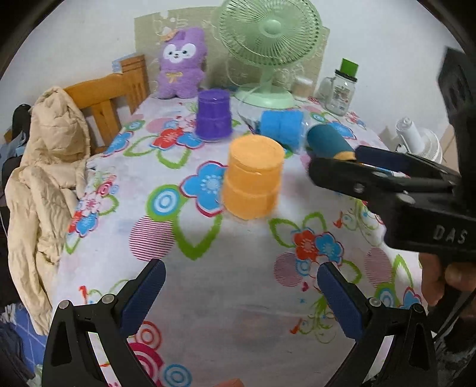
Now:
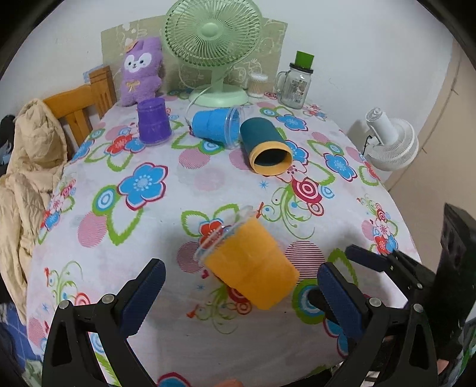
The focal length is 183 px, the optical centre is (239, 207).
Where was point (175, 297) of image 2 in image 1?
[277, 315]
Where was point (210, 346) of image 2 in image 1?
[312, 357]
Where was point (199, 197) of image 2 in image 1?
[284, 204]
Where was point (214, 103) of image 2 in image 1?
[263, 103]
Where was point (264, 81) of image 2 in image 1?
[309, 85]
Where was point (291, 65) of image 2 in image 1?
[336, 71]
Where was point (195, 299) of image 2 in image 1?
[297, 314]
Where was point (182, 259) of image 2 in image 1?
[280, 272]
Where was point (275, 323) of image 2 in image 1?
hidden
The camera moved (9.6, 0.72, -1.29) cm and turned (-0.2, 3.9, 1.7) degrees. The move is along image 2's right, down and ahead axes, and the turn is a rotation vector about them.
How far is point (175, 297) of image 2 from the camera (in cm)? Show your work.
Match in image 1: (277, 315)
Lens distortion: too large to triangulate
Depth ≈ 16.7 cm
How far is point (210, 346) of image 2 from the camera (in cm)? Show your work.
Match in image 1: (312, 357)
Lens distortion: too large to triangulate
Depth ≈ 14.2 cm
